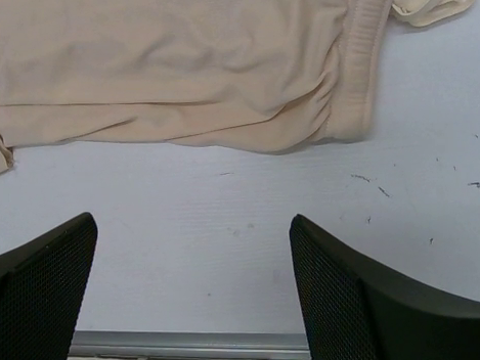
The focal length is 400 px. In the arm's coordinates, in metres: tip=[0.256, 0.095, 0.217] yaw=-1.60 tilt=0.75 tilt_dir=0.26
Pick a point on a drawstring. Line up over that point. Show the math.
Drawstring: at (447, 0)
Spot straight below the gripper: (263, 158)
Gap right in the picture ≈ 0.132 m
Gap up in the picture ≈ 0.123 m
Picture right, in the arm's axes = (cos(yaw), sin(yaw)) = (cos(-1.60), sin(-1.60)) = (-0.029, -1.000)
Picture up, in the arm's axes = (-sin(yaw), cos(yaw)) = (1.000, -0.029)
Move = gap right × picture right + gap up × picture up = 0.132 × (-0.029, -1.000) + 0.123 × (1.000, -0.029) = (0.119, -0.136) m
New position = tip + move = (0.256, 0.095) + (0.119, -0.136) = (0.375, -0.041) m
Distance to move = √(0.119² + (-0.136)²) = 0.181 m
Already lined up (within 0.02 m)? 0.181 ≥ 0.02, so no
